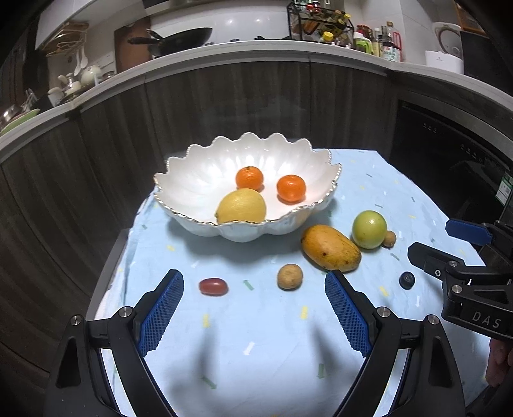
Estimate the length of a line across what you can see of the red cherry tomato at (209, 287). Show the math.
Actual span ≈ 3.1 cm
Edge pixels: (198, 287), (228, 287)
Apparent span = 228 - 198 = 30 px
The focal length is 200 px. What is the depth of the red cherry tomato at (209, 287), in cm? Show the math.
Depth = focal length × actual span / apparent span = 200 × 3.1 / 30 = 20.7 cm
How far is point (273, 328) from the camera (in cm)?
16.4
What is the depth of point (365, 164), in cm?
40.1
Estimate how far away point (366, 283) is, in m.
0.19
